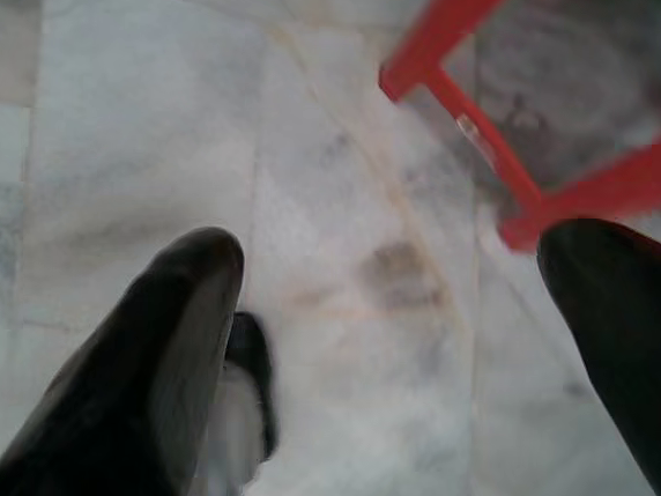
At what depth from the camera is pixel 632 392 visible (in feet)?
0.25

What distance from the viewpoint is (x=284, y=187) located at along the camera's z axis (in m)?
0.66

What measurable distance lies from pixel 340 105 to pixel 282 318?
311 mm

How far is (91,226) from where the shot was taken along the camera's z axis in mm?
629

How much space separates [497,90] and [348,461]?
563 mm

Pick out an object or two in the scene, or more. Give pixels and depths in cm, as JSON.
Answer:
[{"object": "red stool", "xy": [491, 156], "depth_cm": 56.4}]

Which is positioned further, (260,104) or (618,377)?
(260,104)

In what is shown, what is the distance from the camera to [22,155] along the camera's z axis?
62.6cm

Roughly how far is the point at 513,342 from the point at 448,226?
0.611 feet

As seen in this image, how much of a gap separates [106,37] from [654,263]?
739mm

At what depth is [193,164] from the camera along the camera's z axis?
0.65m

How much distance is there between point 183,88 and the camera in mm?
648

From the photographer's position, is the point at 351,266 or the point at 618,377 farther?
the point at 351,266

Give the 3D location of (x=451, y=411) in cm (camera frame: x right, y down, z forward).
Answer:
(16.6, 22.3, 65.6)

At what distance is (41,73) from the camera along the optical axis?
0.63 meters

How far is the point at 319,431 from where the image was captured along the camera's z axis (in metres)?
0.64

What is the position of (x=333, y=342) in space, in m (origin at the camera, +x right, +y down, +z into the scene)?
(0.004, 0.129, 0.650)
